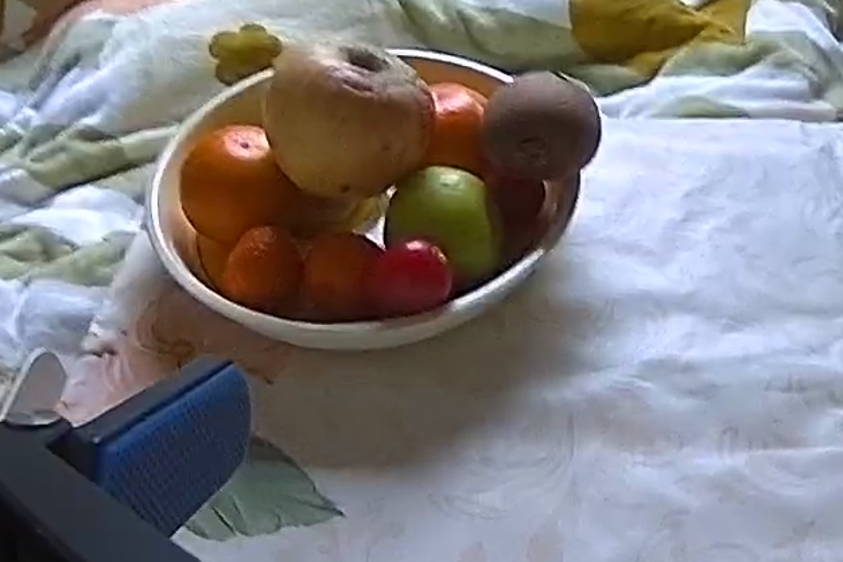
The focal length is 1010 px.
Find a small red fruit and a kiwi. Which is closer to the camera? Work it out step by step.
Small red fruit: pixel (408, 275), depth ≈ 36.6 cm
Kiwi: pixel (540, 124), depth ≈ 41.4 cm
Compare the depths: 36.6 < 41.4
Answer: small red fruit
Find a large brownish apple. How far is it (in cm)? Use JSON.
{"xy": [346, 117], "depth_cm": 37.7}
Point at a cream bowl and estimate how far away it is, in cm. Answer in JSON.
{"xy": [354, 329], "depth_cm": 36.1}
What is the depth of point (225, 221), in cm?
40.5
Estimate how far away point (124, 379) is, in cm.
37.3
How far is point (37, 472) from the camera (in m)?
0.081
